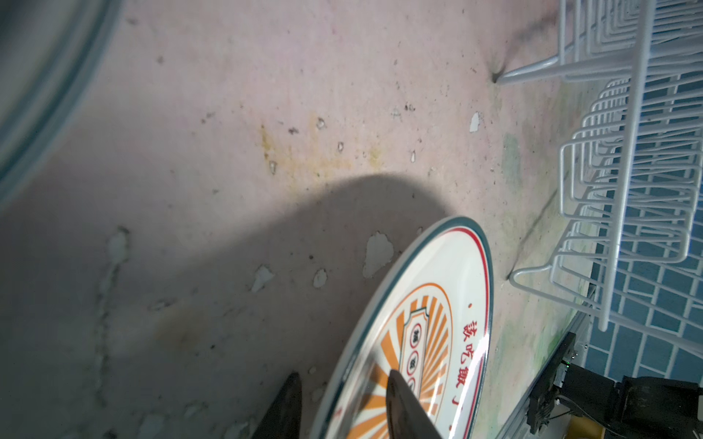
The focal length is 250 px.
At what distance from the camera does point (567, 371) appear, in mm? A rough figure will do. 388
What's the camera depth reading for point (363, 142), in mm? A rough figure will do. 100
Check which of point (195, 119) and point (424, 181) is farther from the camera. point (424, 181)
